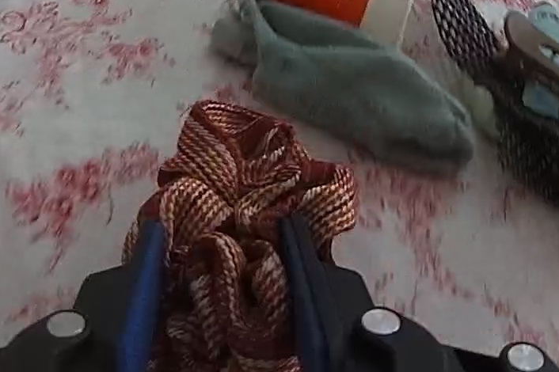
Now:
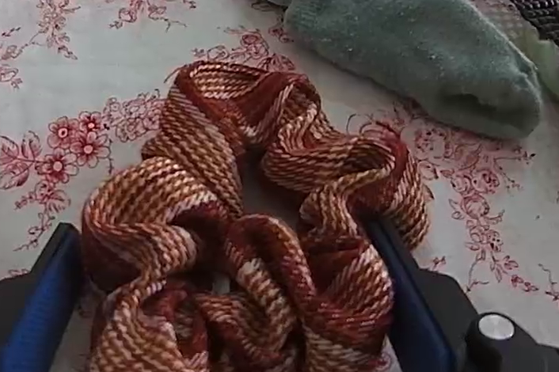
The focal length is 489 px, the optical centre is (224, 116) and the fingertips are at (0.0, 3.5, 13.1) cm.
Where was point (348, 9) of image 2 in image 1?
[307, 70]
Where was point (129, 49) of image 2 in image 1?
[119, 104]
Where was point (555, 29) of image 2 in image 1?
[489, 76]
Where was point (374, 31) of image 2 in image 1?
[329, 88]
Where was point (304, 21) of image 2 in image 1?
[270, 80]
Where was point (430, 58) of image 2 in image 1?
[377, 110]
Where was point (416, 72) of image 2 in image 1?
[365, 122]
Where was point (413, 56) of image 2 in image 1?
[363, 109]
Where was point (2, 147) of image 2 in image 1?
[14, 189]
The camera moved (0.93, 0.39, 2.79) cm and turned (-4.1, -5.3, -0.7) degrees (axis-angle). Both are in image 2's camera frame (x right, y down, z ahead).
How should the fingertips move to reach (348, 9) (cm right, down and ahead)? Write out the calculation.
In image 1: (307, 70)
Lens distortion: too large to triangulate
Estimated depth ~ 14.9 cm
Right of the camera ~ 3.9 cm
Down from the camera ~ -3.4 cm
Offset = (right, down, depth) - fingertips = (3.9, -3.4, 14.9) - (0.0, 3.5, 13.1) = (3.9, -6.9, 1.8) cm
Between the fingers? no
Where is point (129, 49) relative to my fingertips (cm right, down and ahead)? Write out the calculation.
In image 1: (119, 104)
Lens distortion: small
With the camera's turn undone = (119, 104) rotated by (4.1, 5.3, 0.7) degrees = (166, 68)
Disparity in x = 166 - 129 = 37 px
Pixels from centre = 166 - 224 = -58 px
Depth = (focal length * move right - pixels from centre * move ahead) / disparity = (489 * 0.93 - (-58) * 2.79) / 37 = (454.77 - (-161.82)) / 37 = 616.59 / 37 = 16.7 cm
Right of the camera = (x - centre x) * depth / focal length = (129 - 224) * 16.7 / 489 = -3.2 cm
Down from the camera = (y - centre y) * depth / focal length = (49 - 116) * 16.7 / 489 = -2.3 cm
Offset = (right, down, depth) - fingertips = (-3.2, -2.3, 16.7) - (0.0, 3.5, 13.1) = (-3.2, -5.8, 3.6) cm
Between the fingers? no
